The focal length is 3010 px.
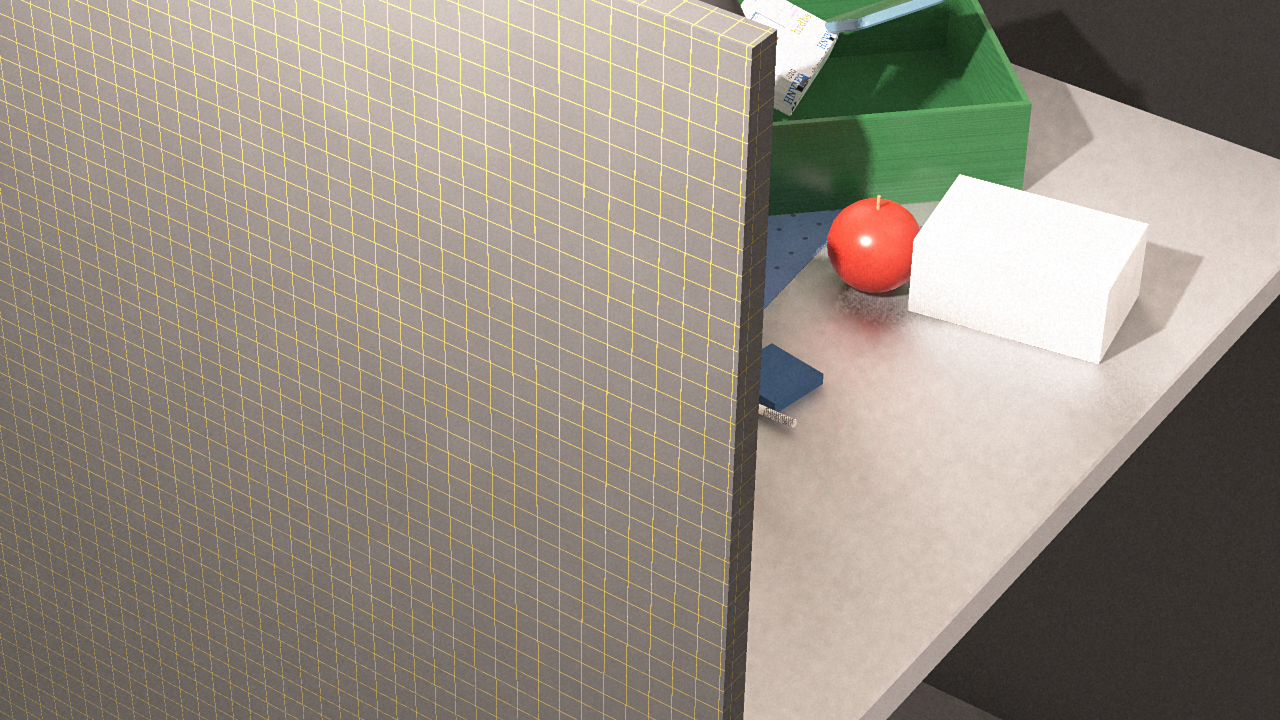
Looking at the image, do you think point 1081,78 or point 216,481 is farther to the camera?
point 1081,78

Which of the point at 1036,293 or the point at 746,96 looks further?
the point at 1036,293

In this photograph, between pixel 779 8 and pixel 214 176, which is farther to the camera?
pixel 779 8

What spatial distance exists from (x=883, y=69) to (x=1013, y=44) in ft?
1.001

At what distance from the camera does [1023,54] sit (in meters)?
2.536

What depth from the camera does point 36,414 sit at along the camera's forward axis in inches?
69.25

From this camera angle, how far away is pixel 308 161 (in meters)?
1.497

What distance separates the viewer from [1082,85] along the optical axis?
2.515m

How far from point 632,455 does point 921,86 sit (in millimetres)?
850

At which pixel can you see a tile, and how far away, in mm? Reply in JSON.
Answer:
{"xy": [785, 378], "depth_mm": 1951}

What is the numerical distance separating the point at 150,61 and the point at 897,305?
26.16 inches

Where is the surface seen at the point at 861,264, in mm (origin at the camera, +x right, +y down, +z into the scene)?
(148, -64, 2008)

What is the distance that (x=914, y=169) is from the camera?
2.111 m

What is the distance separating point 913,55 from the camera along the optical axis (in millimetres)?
2282

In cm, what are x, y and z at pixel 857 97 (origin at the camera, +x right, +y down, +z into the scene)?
(16.1, -19.5, 223.3)

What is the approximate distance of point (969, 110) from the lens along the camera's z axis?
2089 millimetres

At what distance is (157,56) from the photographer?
152.7 centimetres

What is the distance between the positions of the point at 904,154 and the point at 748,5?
0.527 feet
